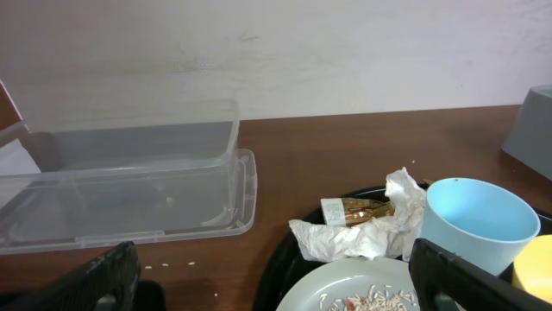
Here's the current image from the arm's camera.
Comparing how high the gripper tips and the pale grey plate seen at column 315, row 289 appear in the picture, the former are higher.
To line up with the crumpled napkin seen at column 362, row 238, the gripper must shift right.
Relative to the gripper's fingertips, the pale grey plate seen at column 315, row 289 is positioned 34 mm to the right, 139 mm down and 97 mm forward.
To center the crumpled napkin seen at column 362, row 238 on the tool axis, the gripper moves 83 mm to the right and 115 mm down.
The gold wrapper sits 231 mm from the gripper's fingertips.
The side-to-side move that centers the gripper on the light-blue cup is 186 mm to the right.
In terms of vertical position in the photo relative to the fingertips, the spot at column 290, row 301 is further down.
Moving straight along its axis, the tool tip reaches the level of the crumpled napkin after 135 mm.
